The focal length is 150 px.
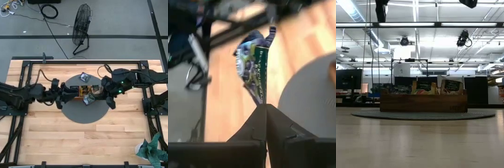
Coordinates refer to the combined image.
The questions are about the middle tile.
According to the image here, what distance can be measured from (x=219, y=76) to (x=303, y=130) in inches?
21.54

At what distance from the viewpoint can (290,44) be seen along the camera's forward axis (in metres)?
0.509

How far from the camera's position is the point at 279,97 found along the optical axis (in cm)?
44.0

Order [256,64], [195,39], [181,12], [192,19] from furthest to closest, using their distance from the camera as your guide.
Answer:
[195,39] → [192,19] → [181,12] → [256,64]

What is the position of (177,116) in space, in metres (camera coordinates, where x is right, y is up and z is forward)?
(-0.896, -0.394, 1.786)

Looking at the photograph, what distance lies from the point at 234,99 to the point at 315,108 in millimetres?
251

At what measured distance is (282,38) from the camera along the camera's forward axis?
0.538m

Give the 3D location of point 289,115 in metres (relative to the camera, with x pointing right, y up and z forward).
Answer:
(0.099, -0.086, 0.404)

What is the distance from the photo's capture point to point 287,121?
0.076 m

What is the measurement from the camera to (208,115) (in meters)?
0.523

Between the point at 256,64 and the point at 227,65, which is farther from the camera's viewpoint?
the point at 227,65

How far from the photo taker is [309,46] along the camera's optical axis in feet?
1.558

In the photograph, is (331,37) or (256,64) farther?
(331,37)

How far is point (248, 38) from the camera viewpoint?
12.8 cm

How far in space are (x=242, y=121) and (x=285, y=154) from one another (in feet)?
1.335

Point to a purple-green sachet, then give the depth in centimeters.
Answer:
[256,65], 11.9 centimeters

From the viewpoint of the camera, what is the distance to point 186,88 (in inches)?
73.37

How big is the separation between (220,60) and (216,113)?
0.227 metres
